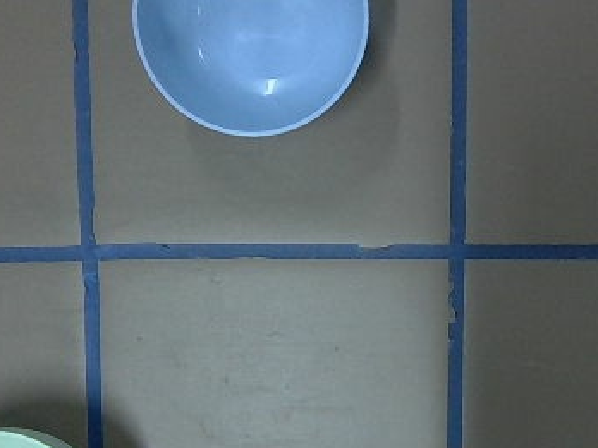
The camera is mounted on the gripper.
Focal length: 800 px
Depth of the surface at (19,242) from the viewer?
Answer:
550 mm
I want to know how far the surface at (408,148) is from the camera.
Answer:
512 mm
the depth at the surface at (67,339)?
Answer:
548 mm
